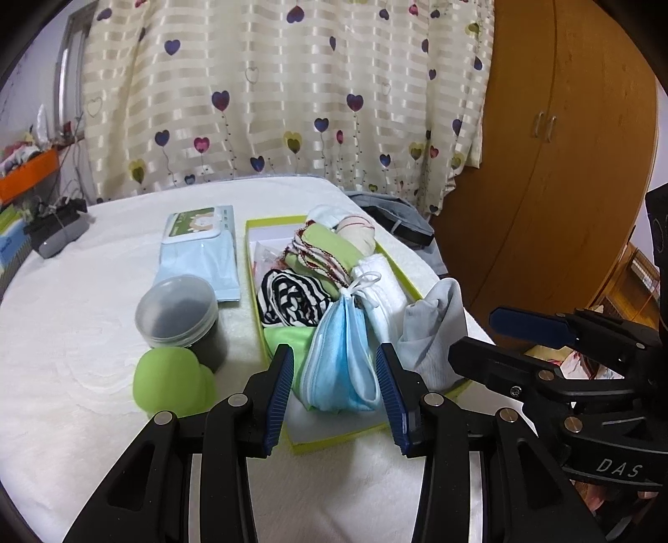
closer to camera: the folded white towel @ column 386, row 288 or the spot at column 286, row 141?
the folded white towel @ column 386, row 288
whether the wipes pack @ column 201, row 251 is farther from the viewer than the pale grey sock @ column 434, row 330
yes
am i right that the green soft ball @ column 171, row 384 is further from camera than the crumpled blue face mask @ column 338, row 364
no
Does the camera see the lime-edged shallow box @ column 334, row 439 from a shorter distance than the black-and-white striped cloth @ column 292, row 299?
yes
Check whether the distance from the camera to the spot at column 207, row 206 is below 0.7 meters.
yes
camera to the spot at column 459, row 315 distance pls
approx. 168 millimeters
